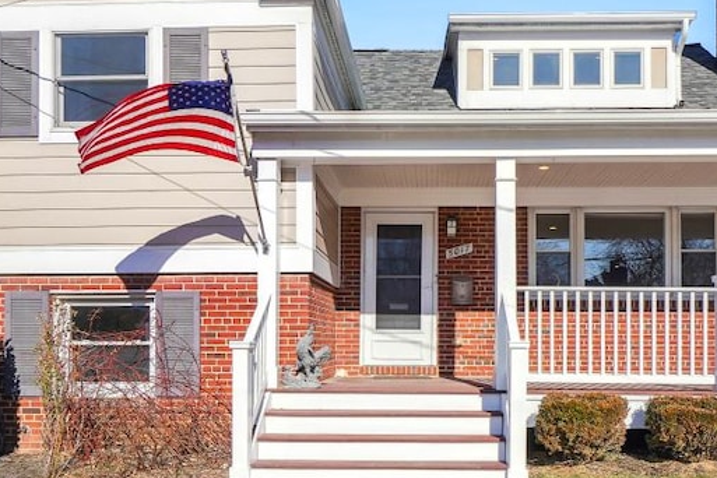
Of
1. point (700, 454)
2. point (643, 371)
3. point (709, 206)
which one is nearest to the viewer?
point (700, 454)

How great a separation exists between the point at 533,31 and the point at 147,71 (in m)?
5.42

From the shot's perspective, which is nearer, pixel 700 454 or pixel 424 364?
pixel 700 454

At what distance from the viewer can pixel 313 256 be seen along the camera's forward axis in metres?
8.71

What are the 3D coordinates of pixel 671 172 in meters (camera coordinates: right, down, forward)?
(3.95, -0.84, 9.79)

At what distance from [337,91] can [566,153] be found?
4.01 metres

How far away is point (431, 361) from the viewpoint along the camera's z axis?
10.6 metres

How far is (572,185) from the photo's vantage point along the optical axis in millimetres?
10335

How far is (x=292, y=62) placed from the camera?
9.09m

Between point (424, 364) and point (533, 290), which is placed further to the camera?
point (424, 364)

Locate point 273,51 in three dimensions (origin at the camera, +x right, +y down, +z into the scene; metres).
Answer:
(-0.95, -2.13, 9.12)

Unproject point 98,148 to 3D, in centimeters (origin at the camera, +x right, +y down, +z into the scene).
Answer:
(-242, -85, 769)

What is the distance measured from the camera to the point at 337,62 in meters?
10.8

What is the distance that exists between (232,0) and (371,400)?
4760mm

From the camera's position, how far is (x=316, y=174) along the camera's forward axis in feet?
29.5

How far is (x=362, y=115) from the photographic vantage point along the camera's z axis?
8.03m

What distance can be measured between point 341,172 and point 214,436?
3.50 metres

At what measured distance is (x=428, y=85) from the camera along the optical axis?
1255cm

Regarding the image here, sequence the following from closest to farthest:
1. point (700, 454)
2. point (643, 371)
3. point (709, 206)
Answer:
1. point (700, 454)
2. point (643, 371)
3. point (709, 206)

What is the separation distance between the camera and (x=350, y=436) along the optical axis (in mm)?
7512

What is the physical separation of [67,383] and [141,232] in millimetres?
1891

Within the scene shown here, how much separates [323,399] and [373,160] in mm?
2522

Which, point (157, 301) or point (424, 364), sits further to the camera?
point (424, 364)
